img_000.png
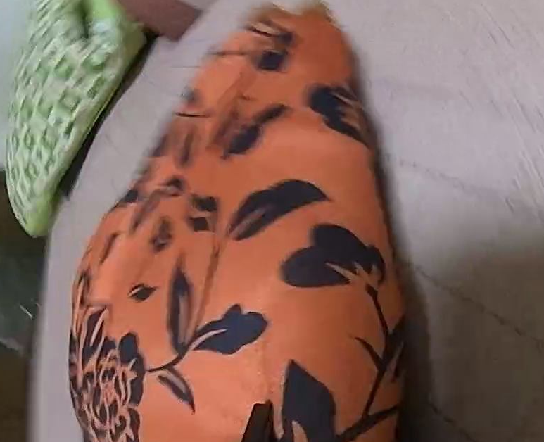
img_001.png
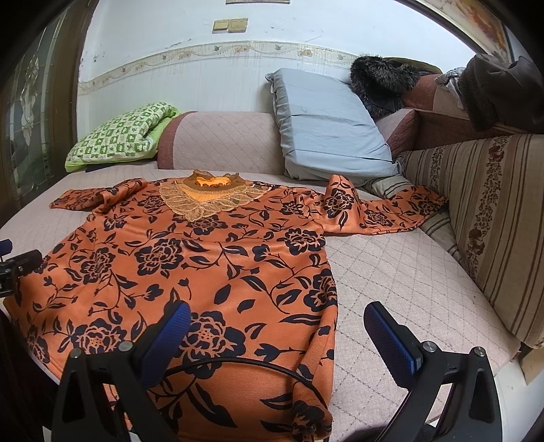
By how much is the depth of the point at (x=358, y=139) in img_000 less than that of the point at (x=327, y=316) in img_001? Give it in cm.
4.9 cm
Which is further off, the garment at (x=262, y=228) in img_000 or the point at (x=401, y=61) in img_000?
the point at (x=401, y=61) in img_000
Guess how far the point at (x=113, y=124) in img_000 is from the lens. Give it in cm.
around 66.0 cm
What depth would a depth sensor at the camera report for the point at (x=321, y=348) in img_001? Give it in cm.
around 16.4 cm
